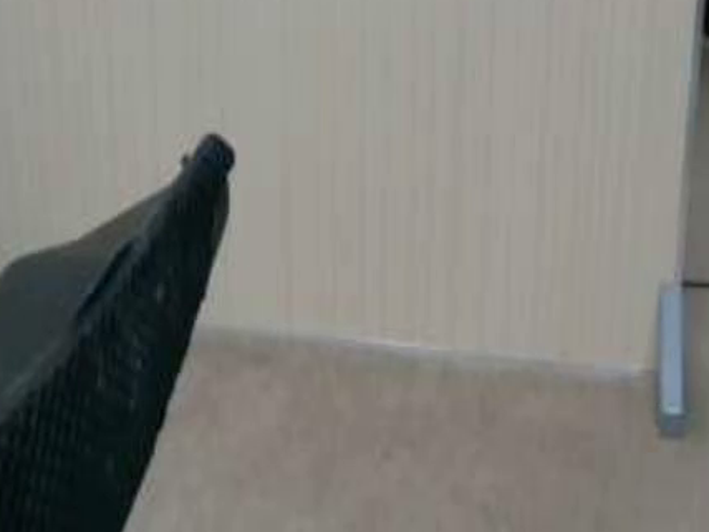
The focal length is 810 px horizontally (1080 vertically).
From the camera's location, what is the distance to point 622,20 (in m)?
0.99

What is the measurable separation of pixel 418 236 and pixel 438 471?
0.28 meters

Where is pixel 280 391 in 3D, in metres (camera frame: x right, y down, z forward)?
(-0.089, 0.123, 1.112)

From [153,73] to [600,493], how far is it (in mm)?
726

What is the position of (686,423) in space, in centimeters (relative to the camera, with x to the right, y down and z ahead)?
(43.0, 15.6, 100.3)

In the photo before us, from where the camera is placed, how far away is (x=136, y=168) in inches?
47.79

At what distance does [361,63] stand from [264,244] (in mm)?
244

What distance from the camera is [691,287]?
1328mm

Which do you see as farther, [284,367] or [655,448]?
[284,367]

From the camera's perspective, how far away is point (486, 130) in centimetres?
107.6

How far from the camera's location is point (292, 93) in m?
1.13

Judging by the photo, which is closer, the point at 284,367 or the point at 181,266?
the point at 181,266

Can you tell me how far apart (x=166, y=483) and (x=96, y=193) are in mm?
403

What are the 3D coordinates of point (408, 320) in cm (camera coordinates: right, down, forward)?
(8.1, 5.8, 117.2)

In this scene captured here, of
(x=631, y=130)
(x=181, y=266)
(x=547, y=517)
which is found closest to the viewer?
(x=181, y=266)

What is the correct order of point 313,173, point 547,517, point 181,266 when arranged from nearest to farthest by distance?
point 181,266 < point 547,517 < point 313,173

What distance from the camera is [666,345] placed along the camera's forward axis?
1.01 meters

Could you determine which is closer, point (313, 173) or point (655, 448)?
point (655, 448)

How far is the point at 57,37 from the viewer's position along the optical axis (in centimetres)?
119.4

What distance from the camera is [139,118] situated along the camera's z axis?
3.920ft

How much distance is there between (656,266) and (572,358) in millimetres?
156

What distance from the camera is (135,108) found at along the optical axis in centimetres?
119.2

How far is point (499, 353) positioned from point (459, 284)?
95 millimetres
